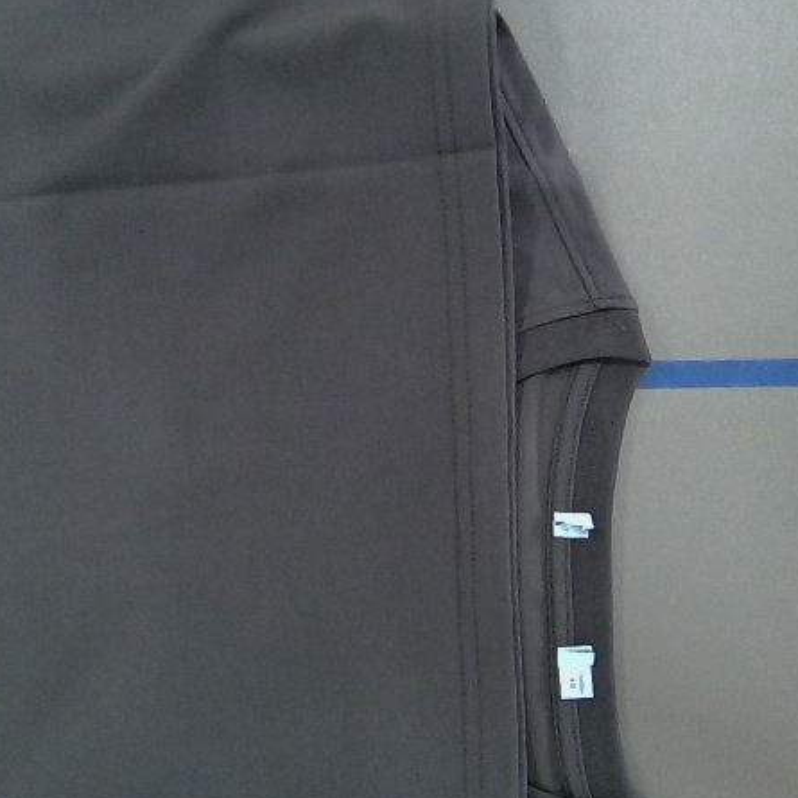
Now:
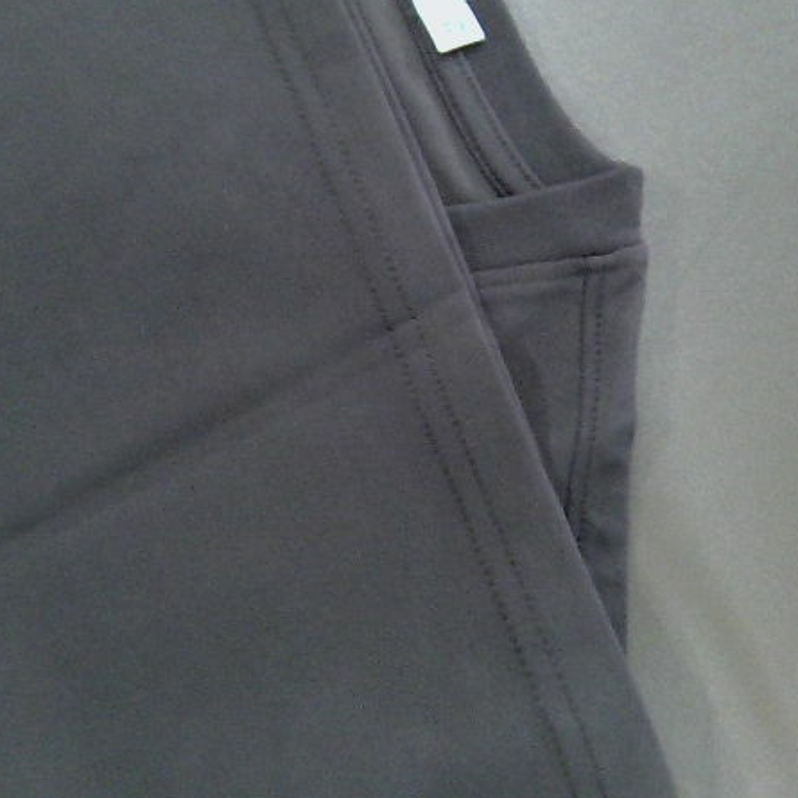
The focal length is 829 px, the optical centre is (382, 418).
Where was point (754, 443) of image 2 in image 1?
out of view
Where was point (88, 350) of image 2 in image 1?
[289, 783]
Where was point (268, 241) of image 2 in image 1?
[415, 766]
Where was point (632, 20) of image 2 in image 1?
[690, 720]
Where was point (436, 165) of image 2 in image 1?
[533, 762]
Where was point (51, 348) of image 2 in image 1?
[267, 772]
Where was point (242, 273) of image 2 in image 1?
[394, 778]
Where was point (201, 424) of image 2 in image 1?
out of view
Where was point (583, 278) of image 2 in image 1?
out of view
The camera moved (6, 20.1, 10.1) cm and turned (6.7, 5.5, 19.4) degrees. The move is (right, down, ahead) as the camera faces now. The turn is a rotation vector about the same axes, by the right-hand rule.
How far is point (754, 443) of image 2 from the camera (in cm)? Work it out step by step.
Match in image 1: out of view, so can't triangulate
Depth ≈ 19.1 cm
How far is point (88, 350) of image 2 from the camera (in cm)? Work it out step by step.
Match in image 1: (289, 783)
Lens distortion: small
With the camera's turn undone = (289, 783) rotated by (-6.7, -5.5, -19.4) degrees = (354, 933)
Disparity in y = 933 - 350 = 583 px
Pixels from centre = 933 - 418 = 515 px
Depth = (focal length · move down - pixels from centre · move ahead) / disparity = (829 · 20.1 - 515 · 10.1) / 583 = (16662.9 - 5201.5) / 583 = 11461.4 / 583 = 19.7 cm
